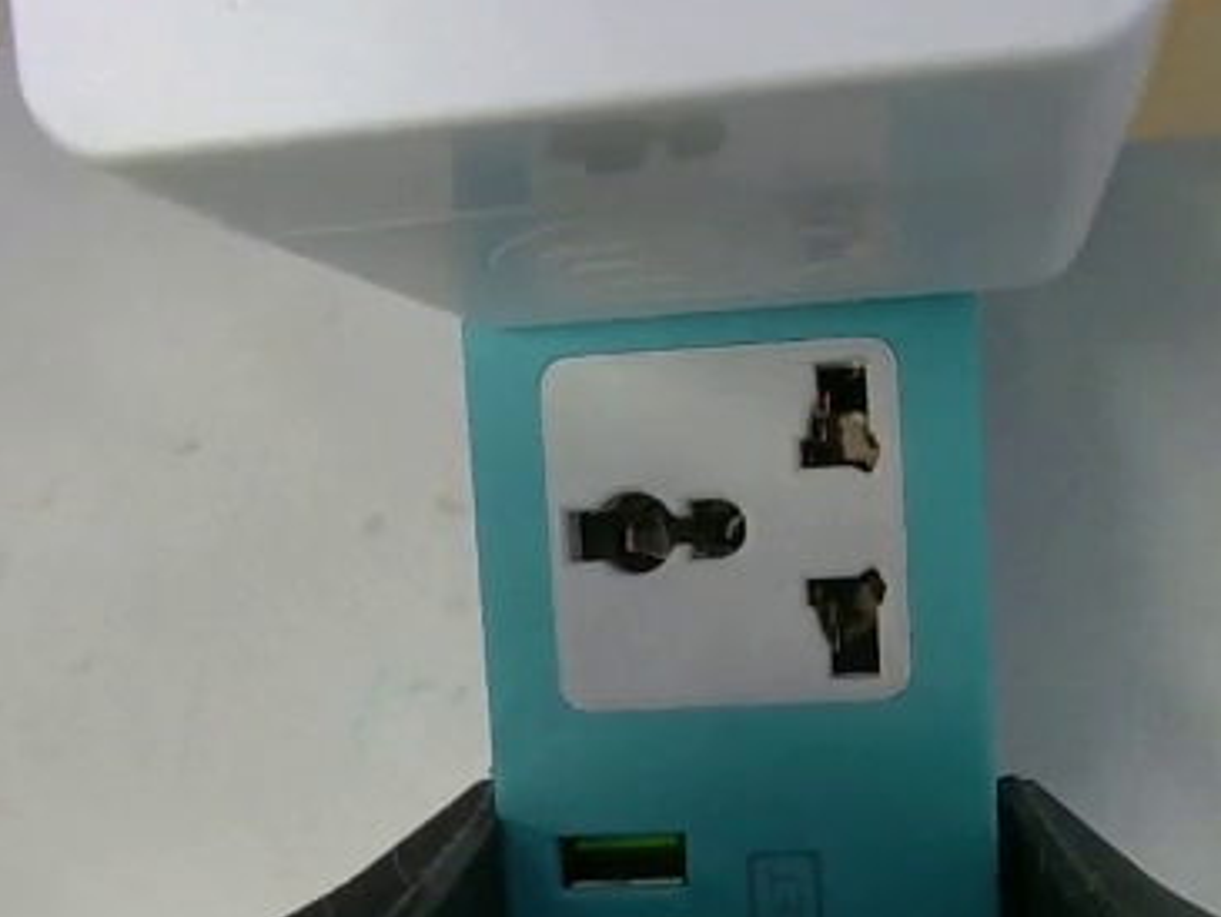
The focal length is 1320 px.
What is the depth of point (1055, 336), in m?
0.16
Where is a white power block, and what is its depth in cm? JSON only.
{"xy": [503, 71], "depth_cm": 6.1}
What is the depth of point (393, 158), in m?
0.07
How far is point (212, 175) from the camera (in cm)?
6.9
